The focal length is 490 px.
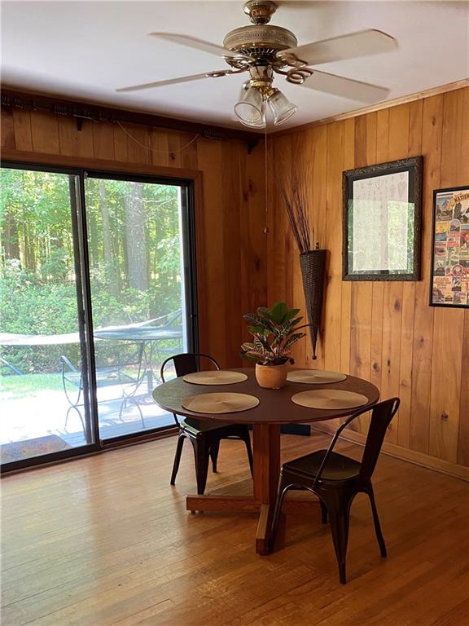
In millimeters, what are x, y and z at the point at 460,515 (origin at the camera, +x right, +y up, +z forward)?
(1236, -1107, 2674)

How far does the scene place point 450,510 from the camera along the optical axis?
2732 mm

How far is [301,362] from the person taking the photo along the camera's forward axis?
4.27 m

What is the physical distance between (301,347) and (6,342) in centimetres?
234

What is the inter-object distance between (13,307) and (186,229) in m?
1.48

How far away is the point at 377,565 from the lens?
2.23m

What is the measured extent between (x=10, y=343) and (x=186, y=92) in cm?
201

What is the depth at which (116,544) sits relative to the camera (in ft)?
7.99

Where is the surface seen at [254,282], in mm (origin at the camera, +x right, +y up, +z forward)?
(180, 275, 4402)

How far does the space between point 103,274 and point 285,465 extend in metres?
2.05

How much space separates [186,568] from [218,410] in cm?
73

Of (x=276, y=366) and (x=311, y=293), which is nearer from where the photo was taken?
(x=276, y=366)

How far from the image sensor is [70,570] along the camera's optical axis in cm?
224

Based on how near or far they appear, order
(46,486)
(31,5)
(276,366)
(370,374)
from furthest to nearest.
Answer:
(370,374), (46,486), (276,366), (31,5)

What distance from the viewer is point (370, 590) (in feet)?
6.77

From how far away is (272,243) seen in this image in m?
4.41

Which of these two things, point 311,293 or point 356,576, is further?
point 311,293

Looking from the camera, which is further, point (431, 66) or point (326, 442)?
point (326, 442)

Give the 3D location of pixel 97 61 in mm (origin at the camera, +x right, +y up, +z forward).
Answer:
(-721, 1320, 2568)

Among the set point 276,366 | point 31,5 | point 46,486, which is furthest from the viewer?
point 46,486

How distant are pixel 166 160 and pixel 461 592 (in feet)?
10.8

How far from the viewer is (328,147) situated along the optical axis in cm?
382

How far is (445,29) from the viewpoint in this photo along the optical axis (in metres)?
2.22
